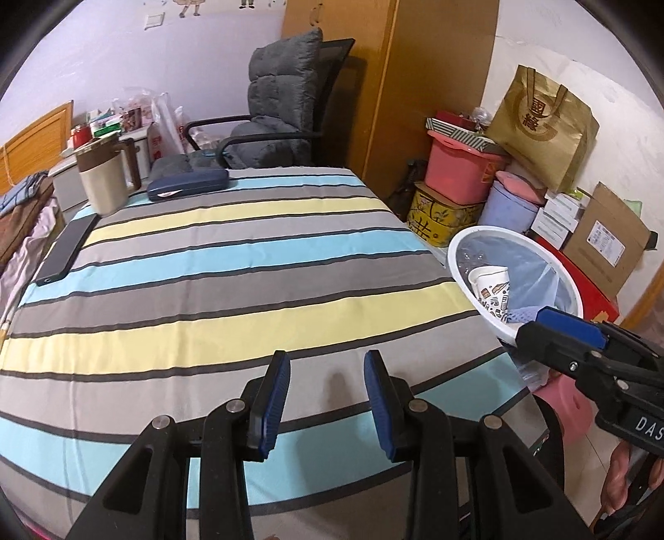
- Next, the distance between pixel (x=375, y=207) and pixel (x=541, y=227). (Unit: centimetres) A rough figure will do. Don't use digits.
- sixty-one centimetres
- how far away is pixel (x=402, y=95) from the camera in this shot
(Unit: centimetres) A rough figure will do. Don't use digits.
- fifty-six centimetres
- Please tell me the depth of pixel (x=319, y=116) as seen from the camera. (Unit: centimetres) A rough figure will do. Don't use digits.
- fifty-four centimetres
- What is the distance between the camera and pixel (x=541, y=227)? (Unit: centimetres) A rough figure will do. Don't use digits.
- fifty-six centimetres
- Distance from pixel (x=506, y=170) to pixel (x=339, y=120)? (Unit: centimetres) A rough figure will do. Don't use digits.
- sixty-five centimetres
